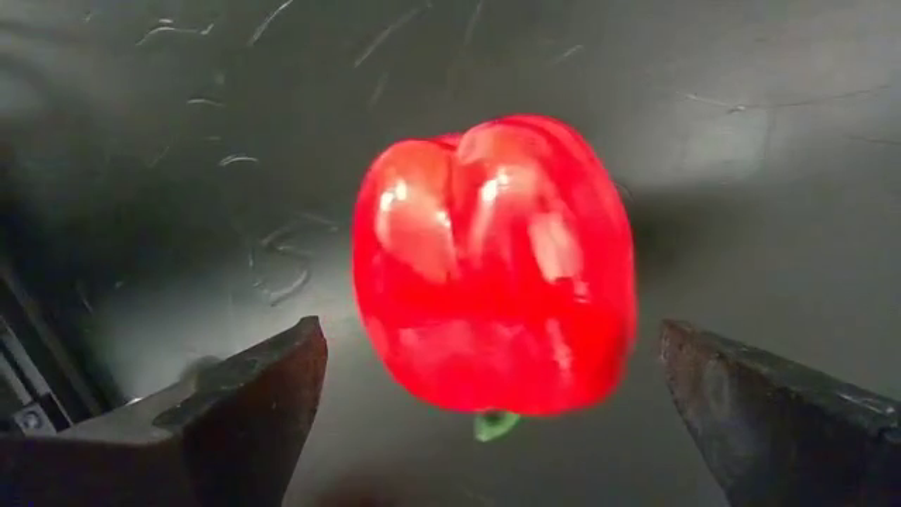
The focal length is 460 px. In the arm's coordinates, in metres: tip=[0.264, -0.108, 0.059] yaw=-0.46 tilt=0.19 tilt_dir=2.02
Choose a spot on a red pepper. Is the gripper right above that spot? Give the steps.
Red pepper: at (492, 261)
Going straight down, the gripper lands at: (496, 337)
Offset right in the picture ≈ -0.001 m
Offset up in the picture ≈ 0.020 m
Picture right, in the arm's axes = (cos(yaw), sin(yaw)) = (cos(-0.46), sin(-0.46)) = (0.896, -0.444)
Picture up, in the arm's axes = (-sin(yaw), cos(yaw)) = (0.444, 0.896)
Move = offset right · picture right + offset up · picture up = -0.001 · (0.896, -0.444) + 0.020 · (0.444, 0.896) = (0.008, 0.018) m
New position = tip + move = (0.264, -0.108) + (0.008, 0.018) = (0.272, -0.090) m
Length of the move = √(0.008² + 0.018²) = 0.01970 m
Lined up (within 0.02 m)? 0.01970 < 0.02, so yes
